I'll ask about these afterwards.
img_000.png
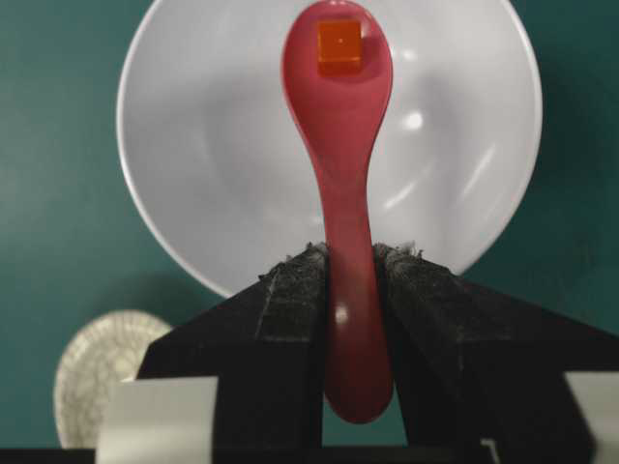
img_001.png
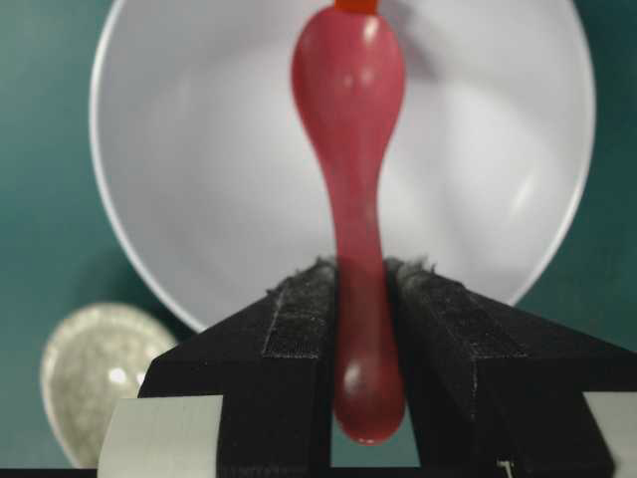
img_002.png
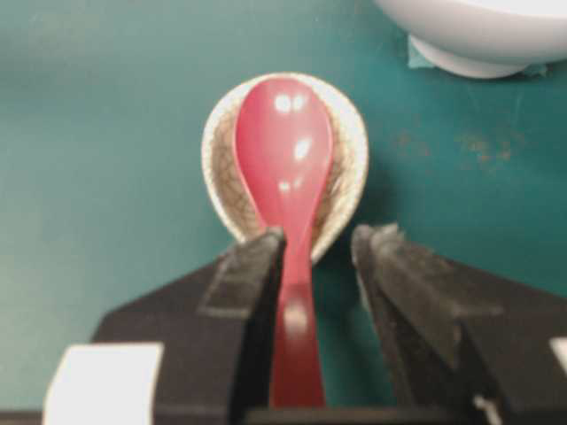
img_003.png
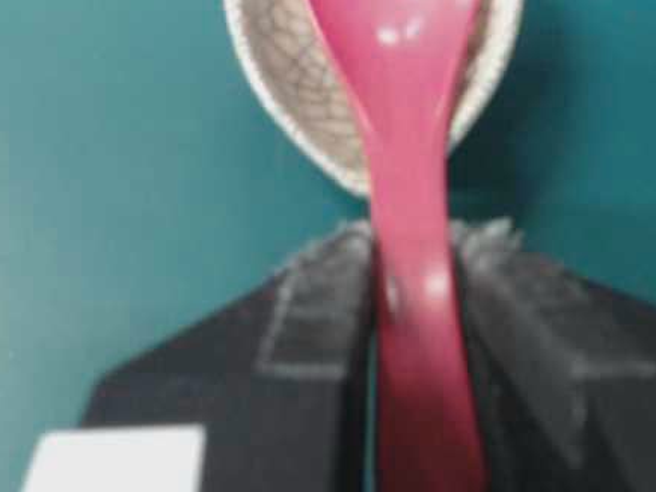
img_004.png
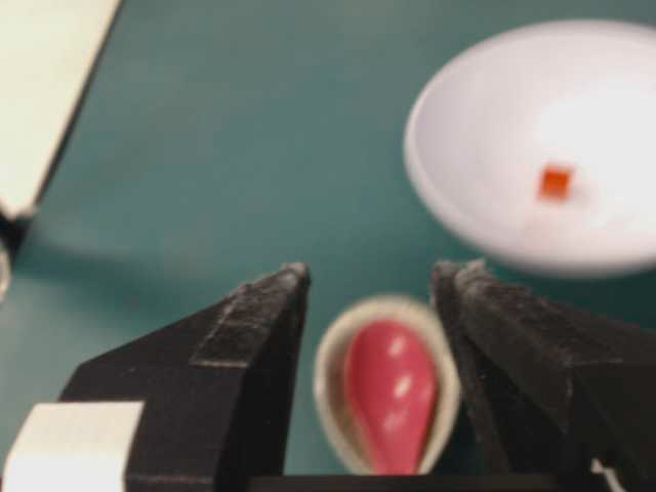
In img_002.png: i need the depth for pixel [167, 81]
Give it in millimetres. 271 millimeters.
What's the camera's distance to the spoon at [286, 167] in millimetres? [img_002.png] 216 millimeters.
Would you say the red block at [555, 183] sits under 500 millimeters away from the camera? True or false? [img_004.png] True.
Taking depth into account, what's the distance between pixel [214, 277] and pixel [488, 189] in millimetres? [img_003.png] 60 millimeters.
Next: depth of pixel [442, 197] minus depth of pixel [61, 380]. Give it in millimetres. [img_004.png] -49 millimeters.
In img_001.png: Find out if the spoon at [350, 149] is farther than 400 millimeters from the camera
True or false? False.
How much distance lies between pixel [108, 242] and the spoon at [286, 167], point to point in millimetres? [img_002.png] 75 millimeters.
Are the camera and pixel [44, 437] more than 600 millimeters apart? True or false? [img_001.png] False.
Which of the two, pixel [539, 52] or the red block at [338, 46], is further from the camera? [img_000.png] Pixel [539, 52].
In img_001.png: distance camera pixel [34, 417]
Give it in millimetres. 293 millimeters.
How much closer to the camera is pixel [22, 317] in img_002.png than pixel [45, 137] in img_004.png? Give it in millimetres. 270 millimeters.
